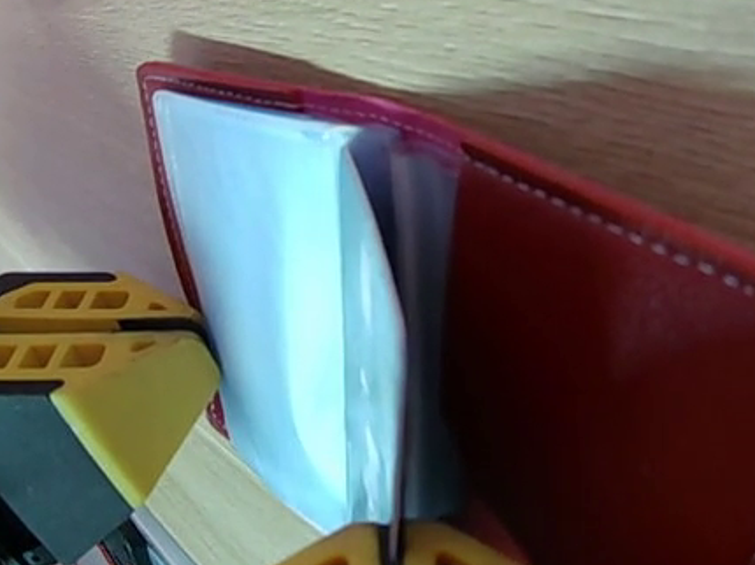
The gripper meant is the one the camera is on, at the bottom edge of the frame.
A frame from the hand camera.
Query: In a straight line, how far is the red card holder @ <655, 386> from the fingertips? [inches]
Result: 1.6 inches.
